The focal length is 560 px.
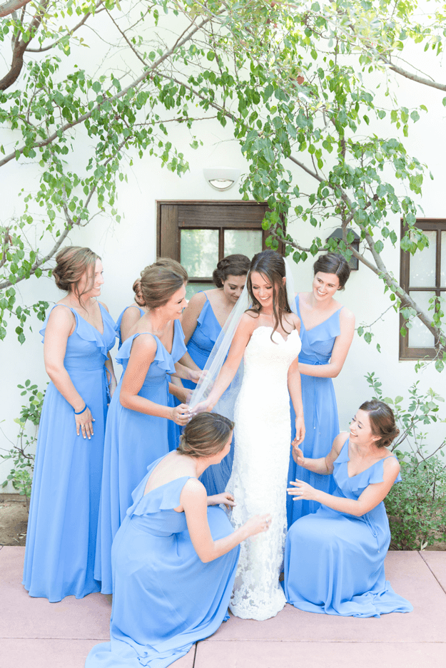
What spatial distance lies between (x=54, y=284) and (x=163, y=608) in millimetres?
2618

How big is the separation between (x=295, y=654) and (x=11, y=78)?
3888 millimetres

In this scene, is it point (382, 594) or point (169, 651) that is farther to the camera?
point (382, 594)

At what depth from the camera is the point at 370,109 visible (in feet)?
12.8

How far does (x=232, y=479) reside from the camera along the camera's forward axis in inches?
113

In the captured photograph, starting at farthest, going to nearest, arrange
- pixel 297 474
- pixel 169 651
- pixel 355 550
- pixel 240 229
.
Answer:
1. pixel 240 229
2. pixel 297 474
3. pixel 355 550
4. pixel 169 651

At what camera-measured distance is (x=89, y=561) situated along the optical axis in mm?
2971

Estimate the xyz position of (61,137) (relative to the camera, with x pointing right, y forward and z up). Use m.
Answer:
(-1.11, 3.83, 1.34)

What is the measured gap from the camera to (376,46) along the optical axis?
3367mm

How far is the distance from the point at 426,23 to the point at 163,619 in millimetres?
4217

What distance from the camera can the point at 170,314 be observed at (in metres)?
2.75

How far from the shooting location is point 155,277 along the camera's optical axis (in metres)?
2.67

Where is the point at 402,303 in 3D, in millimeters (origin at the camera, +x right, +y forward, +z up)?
(1325, 4156, 227)

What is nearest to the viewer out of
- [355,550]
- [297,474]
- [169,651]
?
[169,651]

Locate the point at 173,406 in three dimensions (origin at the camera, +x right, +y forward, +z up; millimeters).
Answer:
(-282, 3172, -411)

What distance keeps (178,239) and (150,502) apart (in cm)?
234

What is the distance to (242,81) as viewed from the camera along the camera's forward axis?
3834mm

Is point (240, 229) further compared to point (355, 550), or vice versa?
point (240, 229)

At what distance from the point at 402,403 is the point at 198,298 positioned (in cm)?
191

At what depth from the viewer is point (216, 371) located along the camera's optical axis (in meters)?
2.88

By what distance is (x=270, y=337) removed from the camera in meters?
2.76

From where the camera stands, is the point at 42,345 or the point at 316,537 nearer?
the point at 316,537

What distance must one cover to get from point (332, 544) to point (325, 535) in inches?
2.0
